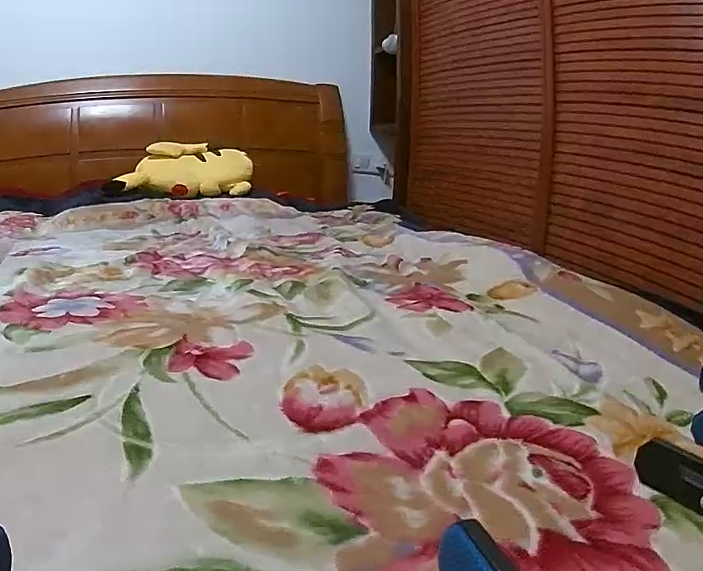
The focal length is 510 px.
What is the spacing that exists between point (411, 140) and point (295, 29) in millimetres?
623

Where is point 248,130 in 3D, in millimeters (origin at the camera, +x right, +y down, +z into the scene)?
(-324, -537, 1684)

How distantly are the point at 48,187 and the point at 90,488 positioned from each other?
148.7cm

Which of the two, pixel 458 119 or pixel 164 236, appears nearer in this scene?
pixel 164 236

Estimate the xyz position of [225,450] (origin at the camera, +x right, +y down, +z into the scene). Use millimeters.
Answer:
(-80, 107, 314)

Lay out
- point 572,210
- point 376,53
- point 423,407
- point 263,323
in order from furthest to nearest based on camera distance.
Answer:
point 376,53
point 572,210
point 263,323
point 423,407

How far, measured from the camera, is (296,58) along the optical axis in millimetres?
1763

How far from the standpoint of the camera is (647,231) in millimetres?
866

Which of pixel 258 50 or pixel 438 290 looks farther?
pixel 258 50

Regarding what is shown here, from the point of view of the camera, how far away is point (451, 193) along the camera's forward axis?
1.44m

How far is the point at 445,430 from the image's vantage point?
1.258 ft

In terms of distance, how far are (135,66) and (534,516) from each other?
1.76 metres

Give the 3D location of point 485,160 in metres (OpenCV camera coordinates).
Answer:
(0.363, -0.335, 1.306)

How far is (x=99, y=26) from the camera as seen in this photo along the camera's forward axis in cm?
146.6

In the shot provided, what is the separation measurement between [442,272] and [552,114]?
0.54 m

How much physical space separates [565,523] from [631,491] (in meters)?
0.08

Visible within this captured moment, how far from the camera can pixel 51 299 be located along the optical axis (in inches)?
22.97

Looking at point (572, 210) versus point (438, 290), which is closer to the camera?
point (438, 290)

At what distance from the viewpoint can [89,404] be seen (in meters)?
0.34

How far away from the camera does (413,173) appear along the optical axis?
1.61m

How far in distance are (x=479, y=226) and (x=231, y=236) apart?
650mm

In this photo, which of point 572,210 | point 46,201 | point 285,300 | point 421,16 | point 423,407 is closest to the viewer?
point 423,407

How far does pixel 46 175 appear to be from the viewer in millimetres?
1416
